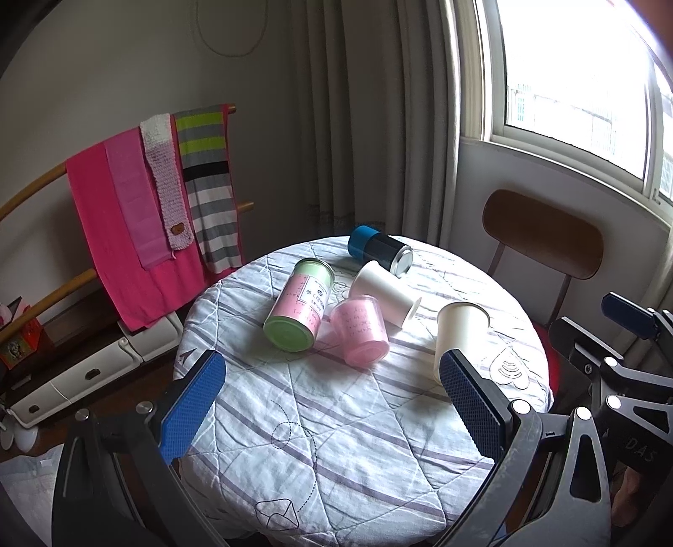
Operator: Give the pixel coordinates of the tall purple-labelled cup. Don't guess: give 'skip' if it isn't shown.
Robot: skip
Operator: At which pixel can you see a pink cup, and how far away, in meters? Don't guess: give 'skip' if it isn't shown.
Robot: (364,335), 0.285 meters
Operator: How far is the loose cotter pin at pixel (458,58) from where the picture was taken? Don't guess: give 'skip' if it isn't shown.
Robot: skip
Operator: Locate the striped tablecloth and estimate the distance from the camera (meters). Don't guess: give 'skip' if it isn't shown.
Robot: (337,442), 0.227 meters
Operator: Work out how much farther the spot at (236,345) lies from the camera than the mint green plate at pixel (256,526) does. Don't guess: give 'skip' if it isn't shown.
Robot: skip
